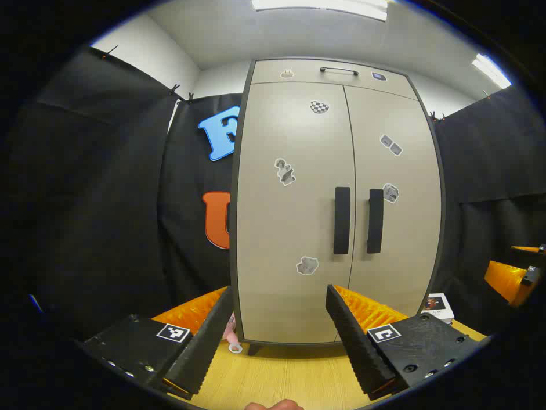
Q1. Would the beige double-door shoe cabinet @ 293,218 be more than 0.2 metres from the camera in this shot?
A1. Yes.

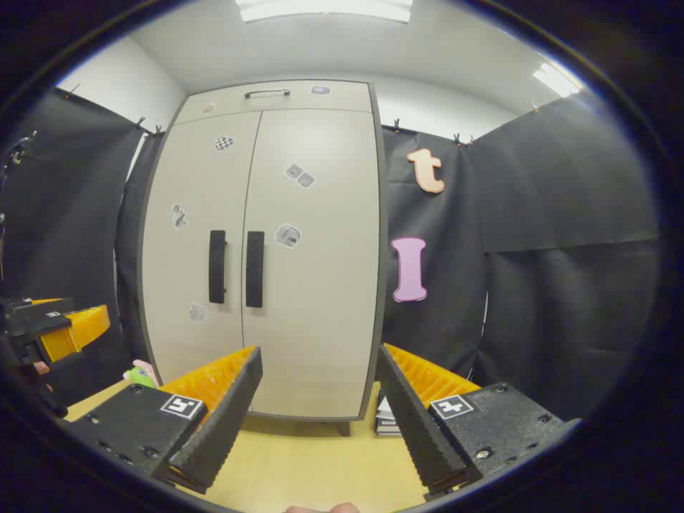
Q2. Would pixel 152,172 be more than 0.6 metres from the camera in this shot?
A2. No.

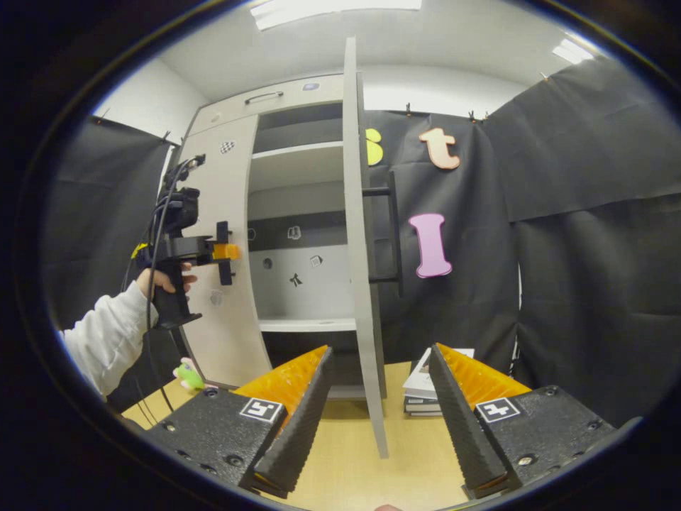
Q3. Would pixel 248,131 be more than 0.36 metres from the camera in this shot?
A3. Yes.

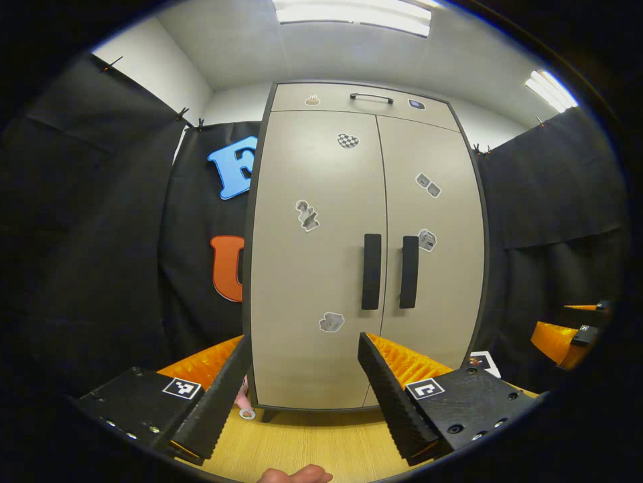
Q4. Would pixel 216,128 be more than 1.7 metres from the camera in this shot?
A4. No.

